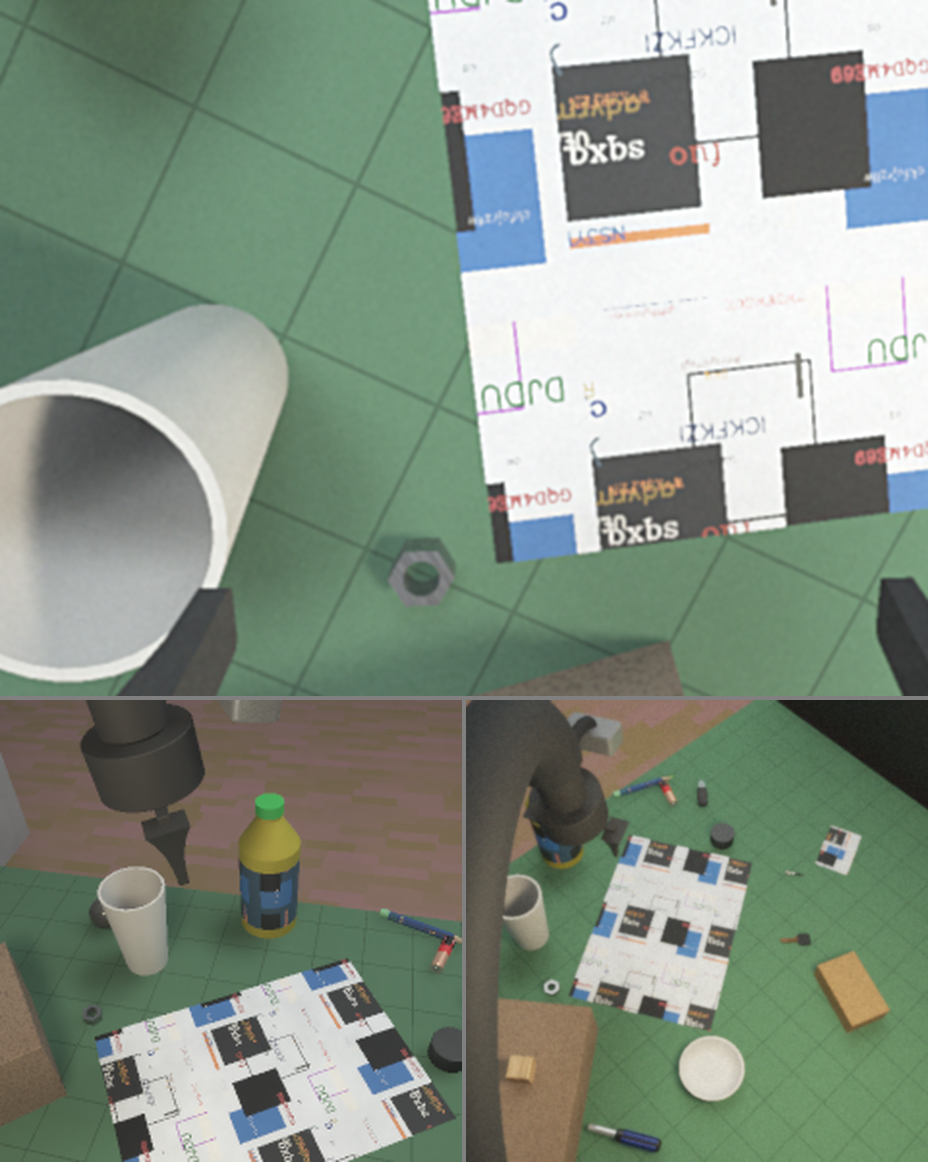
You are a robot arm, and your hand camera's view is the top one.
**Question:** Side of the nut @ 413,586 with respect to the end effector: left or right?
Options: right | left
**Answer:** left

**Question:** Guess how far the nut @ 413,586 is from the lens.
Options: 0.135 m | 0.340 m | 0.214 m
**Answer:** 0.340 m

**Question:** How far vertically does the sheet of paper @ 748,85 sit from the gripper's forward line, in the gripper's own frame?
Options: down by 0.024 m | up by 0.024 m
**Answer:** up by 0.024 m

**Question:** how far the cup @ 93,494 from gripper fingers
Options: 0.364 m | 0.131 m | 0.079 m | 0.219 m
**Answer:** 0.219 m

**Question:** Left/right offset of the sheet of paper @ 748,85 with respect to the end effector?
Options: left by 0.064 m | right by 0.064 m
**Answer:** right by 0.064 m

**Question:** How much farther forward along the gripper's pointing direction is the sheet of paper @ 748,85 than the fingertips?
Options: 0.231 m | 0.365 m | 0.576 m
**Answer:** 0.231 m

